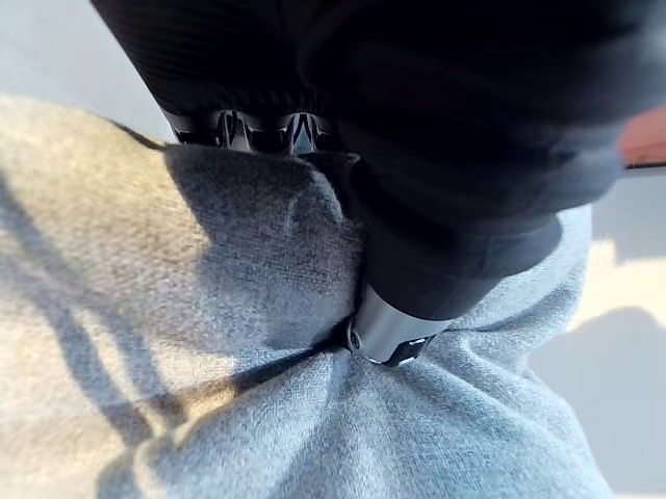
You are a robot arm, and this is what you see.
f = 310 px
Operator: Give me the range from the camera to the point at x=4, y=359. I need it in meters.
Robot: 0.081
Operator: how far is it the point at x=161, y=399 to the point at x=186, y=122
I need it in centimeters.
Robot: 8.4
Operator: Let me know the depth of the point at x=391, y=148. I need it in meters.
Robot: 0.062
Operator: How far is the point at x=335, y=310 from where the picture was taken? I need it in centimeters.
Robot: 8.3
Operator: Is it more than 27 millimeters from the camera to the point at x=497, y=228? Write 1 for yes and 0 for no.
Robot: 1
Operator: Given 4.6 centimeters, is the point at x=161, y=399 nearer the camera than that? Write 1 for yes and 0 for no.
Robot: 0
